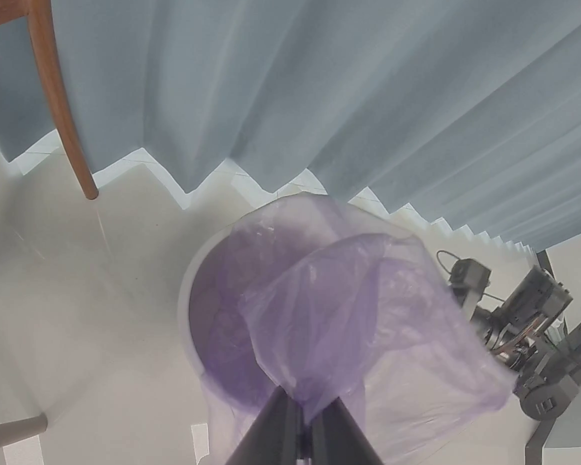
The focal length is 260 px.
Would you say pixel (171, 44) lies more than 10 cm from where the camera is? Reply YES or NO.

YES.

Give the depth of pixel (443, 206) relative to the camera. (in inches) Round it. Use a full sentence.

Along the camera's viewing axis, pixel (443, 206) is 32 in out.

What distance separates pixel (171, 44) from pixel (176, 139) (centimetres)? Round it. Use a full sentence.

Between pixel (171, 44) and pixel (176, 139), the distance is 17 cm.

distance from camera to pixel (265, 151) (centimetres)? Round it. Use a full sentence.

The z-distance from the camera to pixel (265, 151) is 54 cm.

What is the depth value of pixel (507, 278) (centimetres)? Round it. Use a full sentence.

From the lens, pixel (507, 278) is about 107 cm away.

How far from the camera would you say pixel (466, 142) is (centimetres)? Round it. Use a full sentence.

In camera coordinates, pixel (466, 142) has a depth of 52 cm.

